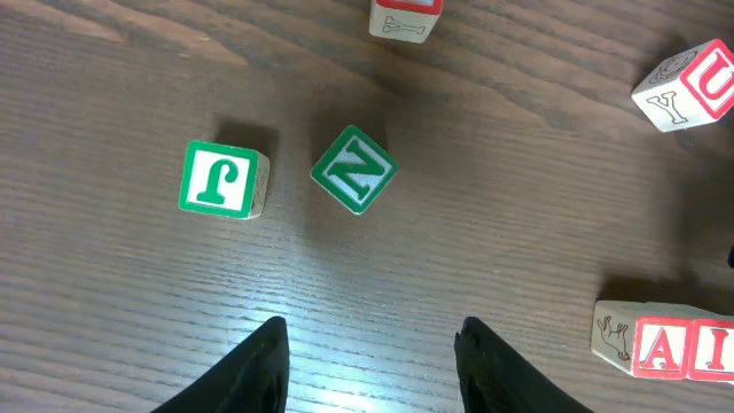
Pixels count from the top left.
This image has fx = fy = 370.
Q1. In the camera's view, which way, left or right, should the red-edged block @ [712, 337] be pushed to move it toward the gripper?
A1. Left.

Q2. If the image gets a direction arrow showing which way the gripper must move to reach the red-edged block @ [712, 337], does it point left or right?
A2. Right.

